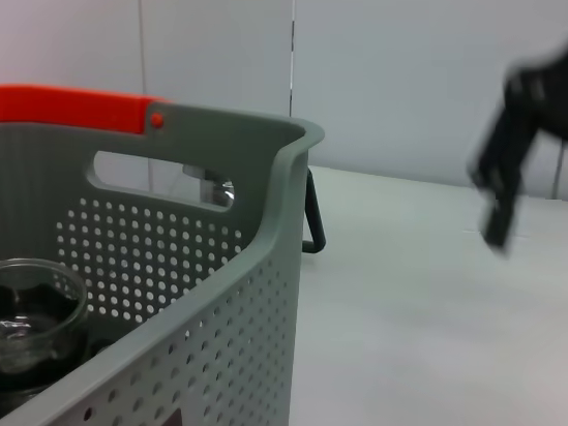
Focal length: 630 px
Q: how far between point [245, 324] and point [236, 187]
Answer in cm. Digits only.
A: 12.1
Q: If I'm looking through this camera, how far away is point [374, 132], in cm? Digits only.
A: 92.2
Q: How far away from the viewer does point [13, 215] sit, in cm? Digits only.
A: 43.6
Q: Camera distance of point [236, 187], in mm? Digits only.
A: 381
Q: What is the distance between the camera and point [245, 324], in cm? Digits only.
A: 28.0
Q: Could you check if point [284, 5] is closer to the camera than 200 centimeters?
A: Yes.
